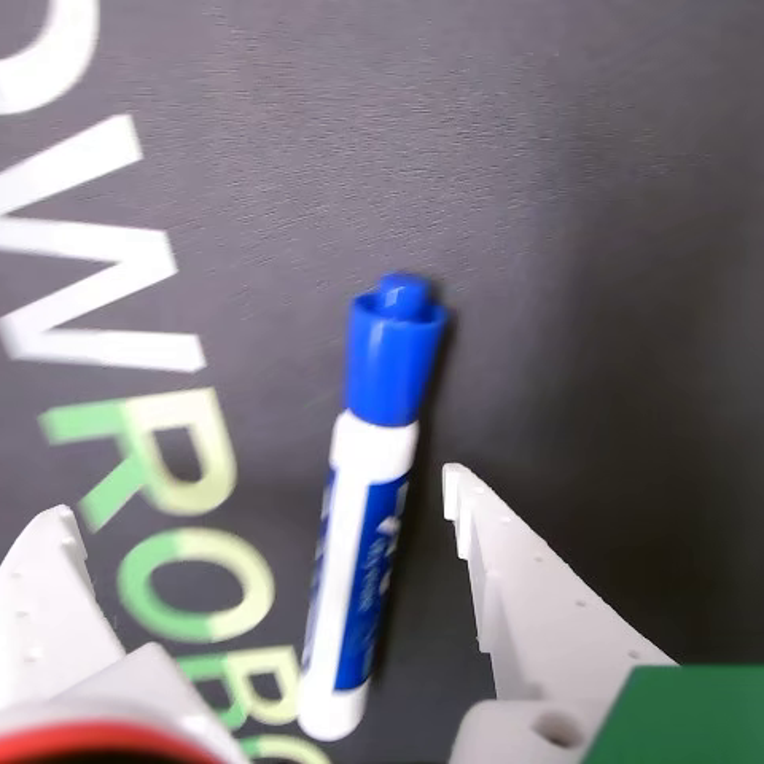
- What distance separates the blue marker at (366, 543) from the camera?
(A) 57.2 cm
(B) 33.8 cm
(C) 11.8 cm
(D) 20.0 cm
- C
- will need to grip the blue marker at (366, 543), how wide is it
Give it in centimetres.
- 1.7 cm
